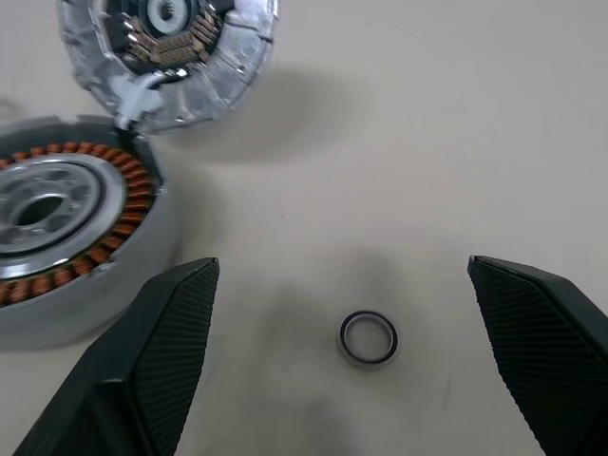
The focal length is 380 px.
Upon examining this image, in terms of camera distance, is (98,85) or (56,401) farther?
(98,85)

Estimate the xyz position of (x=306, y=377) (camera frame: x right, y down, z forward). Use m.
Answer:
(0.002, 0.045, 0.113)

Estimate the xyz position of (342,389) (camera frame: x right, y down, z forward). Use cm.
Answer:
(1.3, 4.8, 11.1)

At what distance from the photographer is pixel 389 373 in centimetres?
11.3

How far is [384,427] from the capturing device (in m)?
0.103

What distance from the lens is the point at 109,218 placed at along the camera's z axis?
129 mm

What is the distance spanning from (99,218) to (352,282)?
0.298 ft

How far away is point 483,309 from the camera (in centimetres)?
9.5

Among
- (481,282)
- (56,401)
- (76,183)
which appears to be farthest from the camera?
(76,183)

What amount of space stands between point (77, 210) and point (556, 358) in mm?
142

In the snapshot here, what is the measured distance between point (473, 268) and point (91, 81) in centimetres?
16.0

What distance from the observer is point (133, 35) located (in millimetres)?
150

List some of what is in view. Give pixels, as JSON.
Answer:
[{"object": "tiny metal ring", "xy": [368, 336]}]

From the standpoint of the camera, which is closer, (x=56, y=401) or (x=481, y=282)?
(x=56, y=401)

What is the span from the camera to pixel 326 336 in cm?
12.1

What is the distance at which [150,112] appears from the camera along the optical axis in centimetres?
15.0

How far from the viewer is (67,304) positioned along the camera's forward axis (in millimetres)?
109

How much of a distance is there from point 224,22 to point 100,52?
55mm
